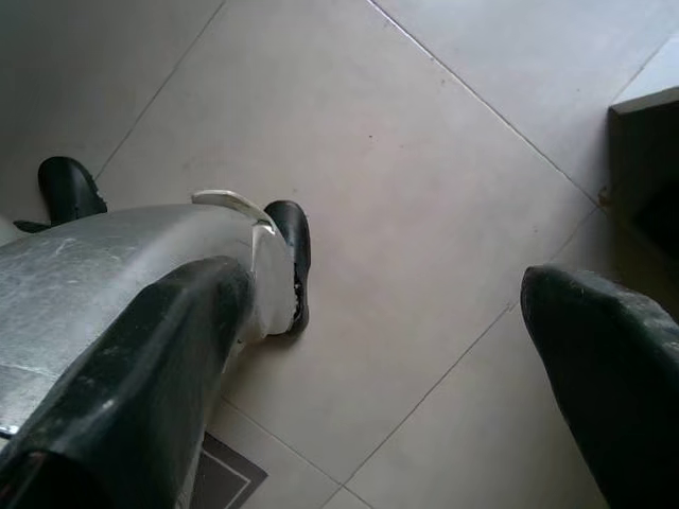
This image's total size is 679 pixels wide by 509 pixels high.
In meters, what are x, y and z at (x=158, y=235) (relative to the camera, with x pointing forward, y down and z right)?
(0.153, -0.005, -0.065)

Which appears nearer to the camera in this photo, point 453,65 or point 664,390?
point 664,390

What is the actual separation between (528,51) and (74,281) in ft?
2.09

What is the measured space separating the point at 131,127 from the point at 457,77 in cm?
45.8

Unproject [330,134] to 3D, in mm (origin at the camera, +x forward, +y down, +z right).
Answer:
(596, -163, -13)

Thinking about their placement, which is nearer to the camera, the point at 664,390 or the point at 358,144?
the point at 664,390

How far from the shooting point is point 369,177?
1.988 ft

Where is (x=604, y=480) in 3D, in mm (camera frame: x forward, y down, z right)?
(75, 40, 46)

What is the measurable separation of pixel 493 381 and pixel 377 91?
1.517 feet

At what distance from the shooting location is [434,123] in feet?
1.95

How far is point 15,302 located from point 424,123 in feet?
1.84

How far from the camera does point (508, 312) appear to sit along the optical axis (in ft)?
2.09

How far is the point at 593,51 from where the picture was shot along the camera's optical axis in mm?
581

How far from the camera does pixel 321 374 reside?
2.133 ft

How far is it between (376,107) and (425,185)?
0.13 m

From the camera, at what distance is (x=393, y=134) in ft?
1.96

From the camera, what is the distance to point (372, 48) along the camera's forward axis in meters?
0.58

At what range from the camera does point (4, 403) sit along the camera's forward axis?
0.09 m

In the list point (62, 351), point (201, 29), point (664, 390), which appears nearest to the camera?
point (664, 390)

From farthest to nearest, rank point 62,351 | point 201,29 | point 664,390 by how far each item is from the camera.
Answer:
1. point 201,29
2. point 62,351
3. point 664,390

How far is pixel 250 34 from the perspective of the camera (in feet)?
1.88

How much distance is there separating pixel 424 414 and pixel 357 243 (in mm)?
287

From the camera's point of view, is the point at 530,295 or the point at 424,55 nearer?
the point at 530,295
